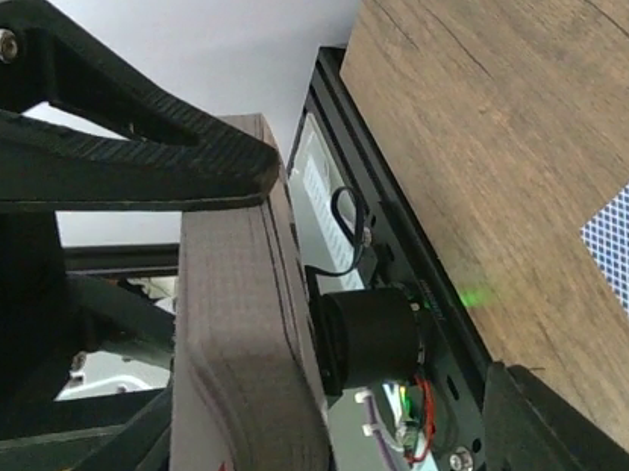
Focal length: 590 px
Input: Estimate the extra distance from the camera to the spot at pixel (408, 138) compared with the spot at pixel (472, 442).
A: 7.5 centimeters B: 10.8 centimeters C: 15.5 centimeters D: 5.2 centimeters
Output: A: 7.5 centimeters
